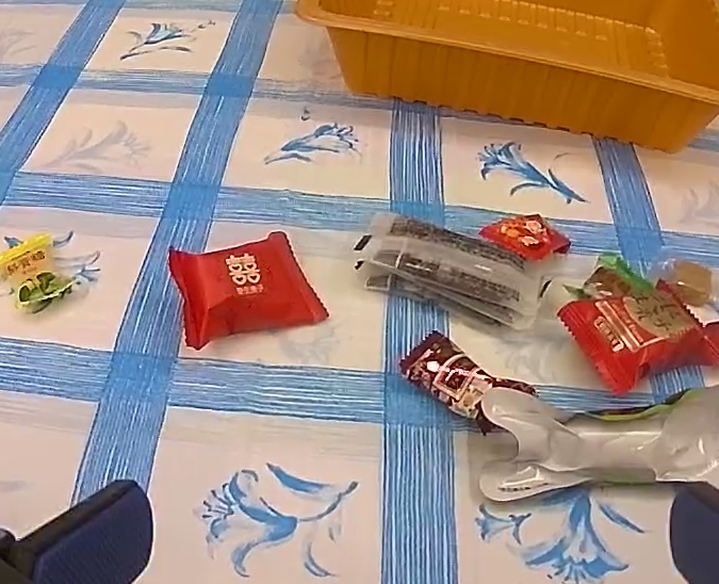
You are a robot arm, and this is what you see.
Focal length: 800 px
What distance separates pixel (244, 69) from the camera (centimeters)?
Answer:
Roughly 48.8 centimeters.
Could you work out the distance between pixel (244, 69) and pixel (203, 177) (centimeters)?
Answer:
Roughly 11.1 centimeters.
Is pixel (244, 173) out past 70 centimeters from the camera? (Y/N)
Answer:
N.
